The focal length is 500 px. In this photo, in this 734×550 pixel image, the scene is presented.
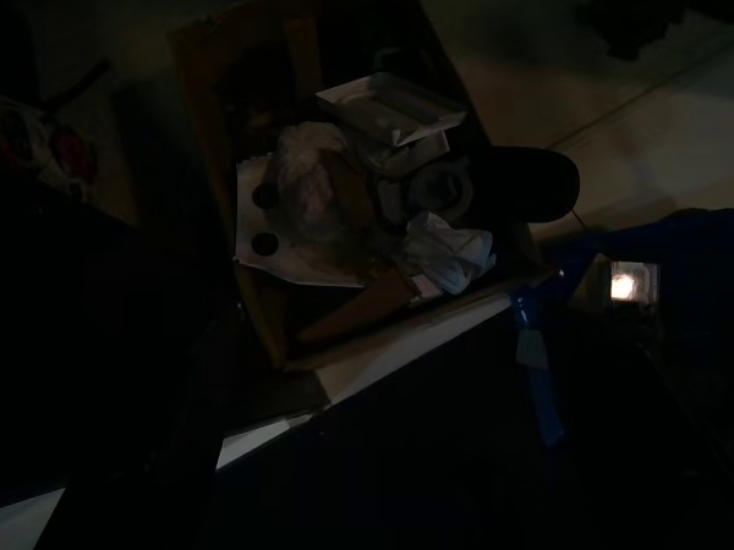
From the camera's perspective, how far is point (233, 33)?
0.585 meters

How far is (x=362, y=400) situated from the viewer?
0.644m

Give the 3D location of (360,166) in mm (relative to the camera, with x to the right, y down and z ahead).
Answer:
(-8, -112, 516)

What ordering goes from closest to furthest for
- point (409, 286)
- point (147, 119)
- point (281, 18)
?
1. point (409, 286)
2. point (281, 18)
3. point (147, 119)

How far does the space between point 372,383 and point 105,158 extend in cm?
53.0

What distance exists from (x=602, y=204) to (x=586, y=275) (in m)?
0.103

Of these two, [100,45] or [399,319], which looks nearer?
[399,319]

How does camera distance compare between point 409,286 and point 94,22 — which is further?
point 94,22

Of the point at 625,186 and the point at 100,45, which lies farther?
the point at 100,45

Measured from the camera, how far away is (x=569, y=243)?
61.0cm

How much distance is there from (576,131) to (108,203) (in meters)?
0.677

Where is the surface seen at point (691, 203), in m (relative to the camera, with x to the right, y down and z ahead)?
(0.405, -0.089, 0.619)

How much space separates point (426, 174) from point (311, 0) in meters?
0.264

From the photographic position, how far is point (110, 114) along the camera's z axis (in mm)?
764

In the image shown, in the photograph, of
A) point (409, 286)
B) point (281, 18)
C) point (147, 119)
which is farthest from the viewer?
point (147, 119)

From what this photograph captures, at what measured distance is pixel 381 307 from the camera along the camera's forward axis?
49.4 centimetres

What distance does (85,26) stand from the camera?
79.8cm

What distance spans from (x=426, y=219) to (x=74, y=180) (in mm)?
496

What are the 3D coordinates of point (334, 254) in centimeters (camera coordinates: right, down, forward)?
(-3.5, -2.0, 50.8)

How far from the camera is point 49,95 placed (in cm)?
78.5

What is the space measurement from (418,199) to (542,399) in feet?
0.990

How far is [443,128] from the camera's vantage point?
0.514 meters

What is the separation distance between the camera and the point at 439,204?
1.588ft
